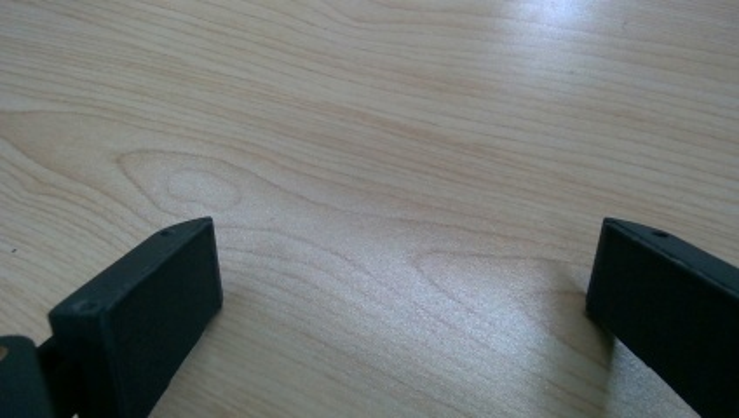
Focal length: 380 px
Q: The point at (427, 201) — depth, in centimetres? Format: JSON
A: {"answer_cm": 11.4}
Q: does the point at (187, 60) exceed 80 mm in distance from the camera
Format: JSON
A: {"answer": true}
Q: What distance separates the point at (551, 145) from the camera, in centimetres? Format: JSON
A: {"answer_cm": 12.4}
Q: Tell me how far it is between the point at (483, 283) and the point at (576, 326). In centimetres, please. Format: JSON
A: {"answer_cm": 2.5}
